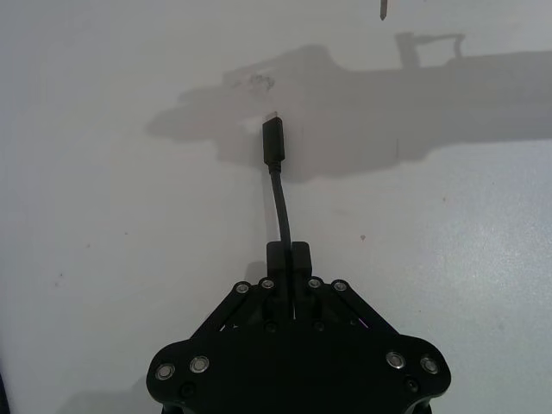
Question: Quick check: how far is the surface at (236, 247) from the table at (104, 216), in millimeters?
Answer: 83 mm

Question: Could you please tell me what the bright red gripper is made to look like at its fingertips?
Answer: The gripper is black, not red; its fingertips look blocky.

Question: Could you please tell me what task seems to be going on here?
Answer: Holding or moving a cable

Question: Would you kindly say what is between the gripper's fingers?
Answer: A cable with a connector

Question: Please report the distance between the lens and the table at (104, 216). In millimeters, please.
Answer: 202 mm

